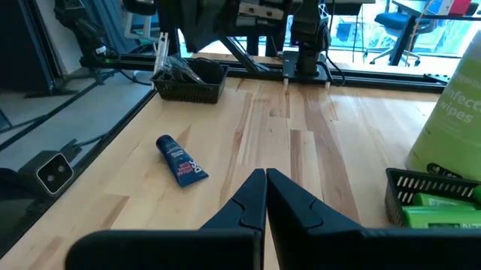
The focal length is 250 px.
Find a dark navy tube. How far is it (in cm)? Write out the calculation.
Pixel: (188, 172)
Edge pixels: (170, 168), (187, 154)
Span in the image = √((187 - 170)² + (168 - 154)²) = 22 px
Real span ≈ 3.3 cm
Distance = focal length × real span / span in the image = 250 × 3.3 / 22 = 37.5 cm
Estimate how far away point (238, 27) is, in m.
0.273
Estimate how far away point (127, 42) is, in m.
2.716
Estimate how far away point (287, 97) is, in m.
0.580
